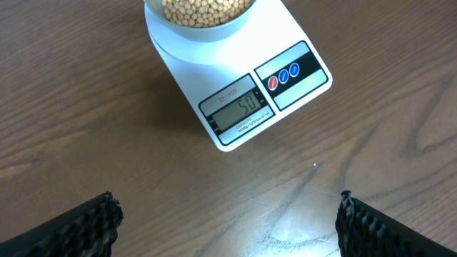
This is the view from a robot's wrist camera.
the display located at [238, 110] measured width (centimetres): 2.0
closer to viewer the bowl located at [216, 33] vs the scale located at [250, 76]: bowl
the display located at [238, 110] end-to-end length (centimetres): 5.1
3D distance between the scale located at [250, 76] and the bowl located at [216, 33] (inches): 2.4
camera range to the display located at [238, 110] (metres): 0.254
